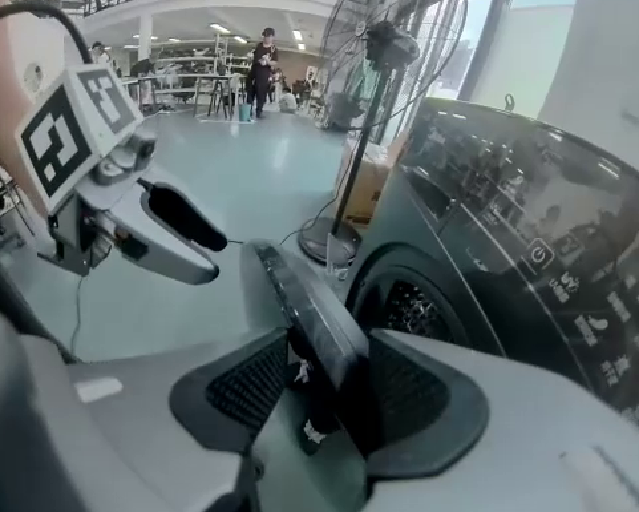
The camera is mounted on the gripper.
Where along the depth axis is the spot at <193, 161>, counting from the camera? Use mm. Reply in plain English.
The estimated depth of the spot at <193, 161> from the camera is 1669 millimetres.
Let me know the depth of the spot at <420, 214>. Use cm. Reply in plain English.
In camera coordinates, the spot at <420, 214> has a depth of 23.3 centimetres.
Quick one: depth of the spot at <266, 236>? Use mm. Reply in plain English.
In camera coordinates, the spot at <266, 236> has a depth of 1176 millimetres.
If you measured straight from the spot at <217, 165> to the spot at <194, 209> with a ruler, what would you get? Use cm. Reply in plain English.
The spot at <217, 165> and the spot at <194, 209> sit about 190.7 centimetres from each other.
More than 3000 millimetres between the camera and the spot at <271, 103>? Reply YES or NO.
YES.
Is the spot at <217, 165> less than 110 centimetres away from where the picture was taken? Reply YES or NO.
NO.
